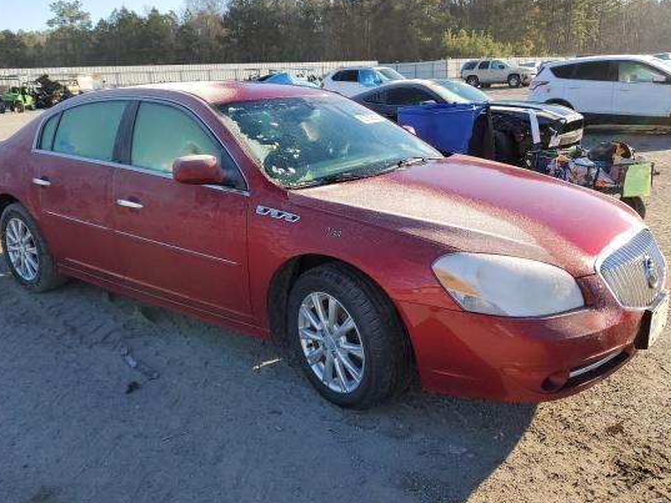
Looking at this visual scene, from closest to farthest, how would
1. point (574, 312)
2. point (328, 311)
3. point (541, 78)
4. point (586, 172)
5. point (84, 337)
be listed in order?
point (574, 312)
point (328, 311)
point (84, 337)
point (586, 172)
point (541, 78)

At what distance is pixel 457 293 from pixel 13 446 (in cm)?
219

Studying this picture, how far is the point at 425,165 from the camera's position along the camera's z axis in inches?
154

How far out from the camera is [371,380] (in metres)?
2.98

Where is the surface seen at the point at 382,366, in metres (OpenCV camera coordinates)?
(0.22, 0.53, 2.94)

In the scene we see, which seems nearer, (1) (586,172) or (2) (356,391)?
(2) (356,391)

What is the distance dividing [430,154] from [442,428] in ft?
6.16

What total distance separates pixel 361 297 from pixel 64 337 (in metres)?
2.29

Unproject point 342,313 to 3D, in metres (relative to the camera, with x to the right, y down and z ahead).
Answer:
(0.04, 0.30, 3.10)

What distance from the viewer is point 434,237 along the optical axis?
2.79 m

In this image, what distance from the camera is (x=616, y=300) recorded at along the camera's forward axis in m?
2.81

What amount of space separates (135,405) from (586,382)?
222 cm

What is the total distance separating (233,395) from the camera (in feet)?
11.2

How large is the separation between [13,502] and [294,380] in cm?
149

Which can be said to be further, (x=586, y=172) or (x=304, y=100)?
(x=586, y=172)

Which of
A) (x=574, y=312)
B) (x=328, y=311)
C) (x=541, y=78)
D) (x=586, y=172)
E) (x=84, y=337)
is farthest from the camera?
(x=541, y=78)

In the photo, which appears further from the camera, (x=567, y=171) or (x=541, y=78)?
(x=541, y=78)

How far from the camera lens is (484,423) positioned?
122 inches

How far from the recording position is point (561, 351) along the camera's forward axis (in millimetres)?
2616

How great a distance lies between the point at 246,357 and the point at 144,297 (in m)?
0.80

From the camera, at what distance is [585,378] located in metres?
2.77

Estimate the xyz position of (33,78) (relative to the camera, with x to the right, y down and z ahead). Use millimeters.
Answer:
(-23351, -13413, 48642)

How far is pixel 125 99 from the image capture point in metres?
4.15
